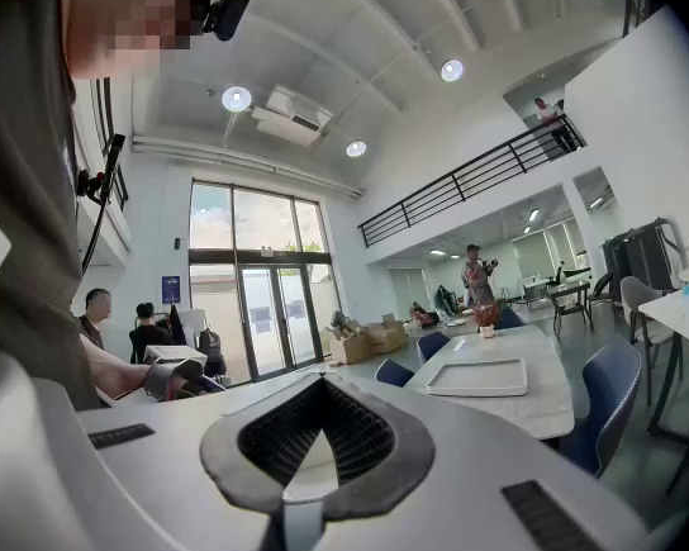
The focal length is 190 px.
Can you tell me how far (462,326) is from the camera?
316.4cm

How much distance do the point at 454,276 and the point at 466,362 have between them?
708.3 cm

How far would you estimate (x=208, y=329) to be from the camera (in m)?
2.277

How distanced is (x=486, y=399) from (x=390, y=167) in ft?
19.284

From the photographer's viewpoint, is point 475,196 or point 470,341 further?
point 475,196

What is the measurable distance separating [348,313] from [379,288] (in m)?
1.573

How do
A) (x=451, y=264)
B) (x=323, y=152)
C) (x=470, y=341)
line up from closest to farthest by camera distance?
(x=470, y=341) < (x=323, y=152) < (x=451, y=264)

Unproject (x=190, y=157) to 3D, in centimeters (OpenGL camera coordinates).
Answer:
(-302.7, 242.5, -280.6)

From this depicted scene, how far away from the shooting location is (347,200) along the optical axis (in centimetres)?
598.8

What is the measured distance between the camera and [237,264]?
3.447m

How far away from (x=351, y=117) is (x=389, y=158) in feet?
5.228

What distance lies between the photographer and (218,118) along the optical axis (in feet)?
9.619

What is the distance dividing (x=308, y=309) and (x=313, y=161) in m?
4.095

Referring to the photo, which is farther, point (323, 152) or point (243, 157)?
point (323, 152)

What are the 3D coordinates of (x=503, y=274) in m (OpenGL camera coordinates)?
(5.506, 0.069, -5.733)

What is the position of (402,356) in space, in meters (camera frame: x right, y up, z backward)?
(1.160, -1.591, -3.590)

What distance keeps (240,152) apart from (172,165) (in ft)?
4.700

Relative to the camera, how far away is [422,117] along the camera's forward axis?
4186 mm

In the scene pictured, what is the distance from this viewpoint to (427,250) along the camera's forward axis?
5748 millimetres

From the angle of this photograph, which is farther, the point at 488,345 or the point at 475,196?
the point at 475,196

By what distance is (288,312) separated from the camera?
402.3 cm

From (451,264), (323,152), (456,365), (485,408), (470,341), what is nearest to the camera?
(485,408)

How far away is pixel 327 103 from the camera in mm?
3626
